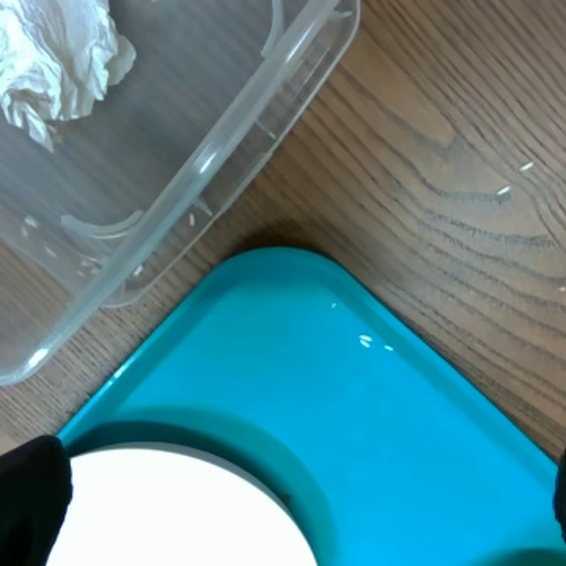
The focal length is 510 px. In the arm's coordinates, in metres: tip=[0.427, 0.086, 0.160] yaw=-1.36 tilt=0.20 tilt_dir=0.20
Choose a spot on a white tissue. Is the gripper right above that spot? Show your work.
White tissue: at (41, 54)
Where the gripper would land: (313, 270)
Error right in the image ~ -0.102 m
Error up in the image ~ 0.091 m
Image right, in the arm's axes = (cos(yaw), sin(yaw)) = (cos(-1.36), sin(-1.36)) = (0.209, -0.978)
Image up, in the arm's axes = (-sin(yaw), cos(yaw)) = (0.978, 0.209)
Move = error right * image right + error up * image up = -0.102 * (0.209, -0.978) + 0.091 * (0.978, 0.209) = (0.068, 0.119) m
Target = tip + move = (0.427, 0.086) + (0.068, 0.119) = (0.495, 0.205) m
Length of the move = sqrt(0.068**2 + 0.119**2) = 0.137 m
Lined up (within 0.02 m)? 0.137 >= 0.02, so no
